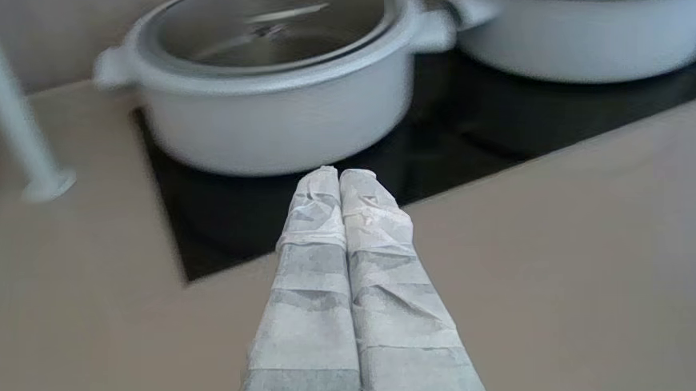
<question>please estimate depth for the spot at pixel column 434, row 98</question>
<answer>Roughly 0.672 m</answer>
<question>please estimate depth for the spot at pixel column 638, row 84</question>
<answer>Roughly 0.676 m</answer>
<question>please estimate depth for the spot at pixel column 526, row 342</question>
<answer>Roughly 0.402 m</answer>
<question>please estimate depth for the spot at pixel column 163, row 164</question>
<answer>Roughly 0.588 m</answer>
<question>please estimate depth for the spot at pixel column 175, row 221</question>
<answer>Roughly 0.514 m</answer>
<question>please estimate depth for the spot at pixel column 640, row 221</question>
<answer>Roughly 0.498 m</answer>
